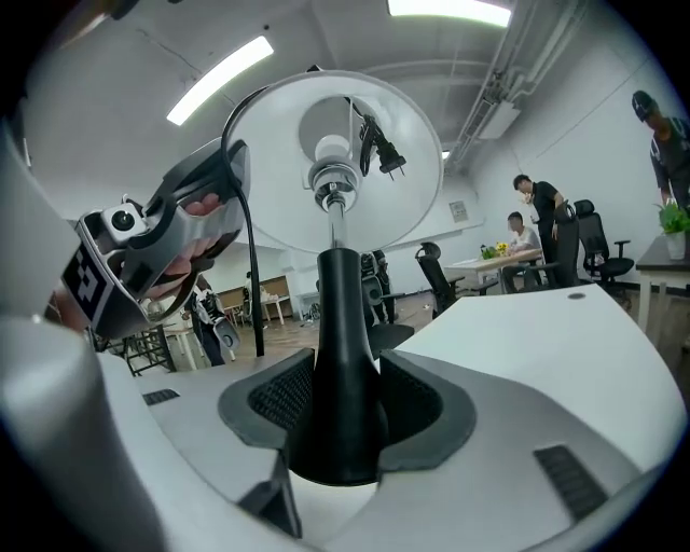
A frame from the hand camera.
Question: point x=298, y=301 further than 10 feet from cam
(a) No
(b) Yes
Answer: (b)

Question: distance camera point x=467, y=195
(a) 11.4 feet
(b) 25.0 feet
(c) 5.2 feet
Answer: (a)

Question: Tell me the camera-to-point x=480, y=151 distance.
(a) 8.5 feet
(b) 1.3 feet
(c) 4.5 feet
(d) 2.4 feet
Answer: (a)

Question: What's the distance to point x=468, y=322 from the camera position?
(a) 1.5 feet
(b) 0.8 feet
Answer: (a)

